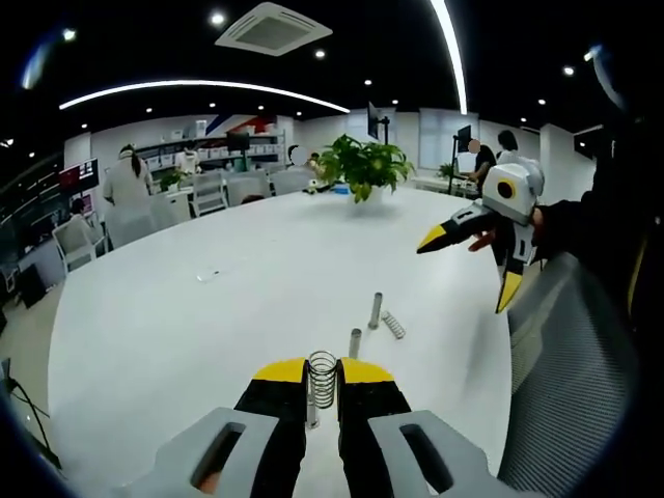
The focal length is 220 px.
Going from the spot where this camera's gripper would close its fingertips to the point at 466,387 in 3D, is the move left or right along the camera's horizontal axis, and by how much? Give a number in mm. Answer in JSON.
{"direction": "right", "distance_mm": 167}

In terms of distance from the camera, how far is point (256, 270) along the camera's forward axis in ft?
1.54

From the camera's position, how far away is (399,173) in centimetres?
82.6

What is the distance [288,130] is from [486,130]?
588.8 cm

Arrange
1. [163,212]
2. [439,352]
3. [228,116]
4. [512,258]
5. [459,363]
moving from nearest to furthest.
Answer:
[512,258]
[459,363]
[439,352]
[163,212]
[228,116]

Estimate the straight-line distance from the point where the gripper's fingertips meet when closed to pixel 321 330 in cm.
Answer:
19.7

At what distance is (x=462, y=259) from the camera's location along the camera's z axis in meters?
0.52

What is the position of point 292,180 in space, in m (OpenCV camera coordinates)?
(-0.268, -0.581, 1.549)

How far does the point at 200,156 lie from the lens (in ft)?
13.91

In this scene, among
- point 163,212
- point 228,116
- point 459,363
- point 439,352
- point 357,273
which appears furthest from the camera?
point 228,116

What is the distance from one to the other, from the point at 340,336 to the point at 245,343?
0.14m

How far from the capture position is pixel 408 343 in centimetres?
27.7

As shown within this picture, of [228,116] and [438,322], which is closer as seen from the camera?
[438,322]

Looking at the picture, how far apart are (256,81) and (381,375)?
194.85 inches

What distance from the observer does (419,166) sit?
5.22 meters

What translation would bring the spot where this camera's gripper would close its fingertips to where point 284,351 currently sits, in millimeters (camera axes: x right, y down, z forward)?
(-61, 65, 154)

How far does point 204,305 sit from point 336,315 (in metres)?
0.24

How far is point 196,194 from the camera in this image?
245.4 centimetres

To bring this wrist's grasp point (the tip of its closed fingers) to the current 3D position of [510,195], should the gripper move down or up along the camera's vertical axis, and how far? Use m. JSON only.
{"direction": "up", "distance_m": 0.134}

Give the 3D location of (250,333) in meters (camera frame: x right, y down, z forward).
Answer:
(-0.113, 0.110, 0.294)

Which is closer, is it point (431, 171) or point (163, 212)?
point (163, 212)

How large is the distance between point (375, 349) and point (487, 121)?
6.48 meters

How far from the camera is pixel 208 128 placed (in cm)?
432.5

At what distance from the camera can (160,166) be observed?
3.57 meters

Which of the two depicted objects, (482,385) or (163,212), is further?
(163,212)

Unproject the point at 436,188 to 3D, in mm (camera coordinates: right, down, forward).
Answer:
(1665, -1074, 2971)

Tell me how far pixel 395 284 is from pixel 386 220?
0.47 m
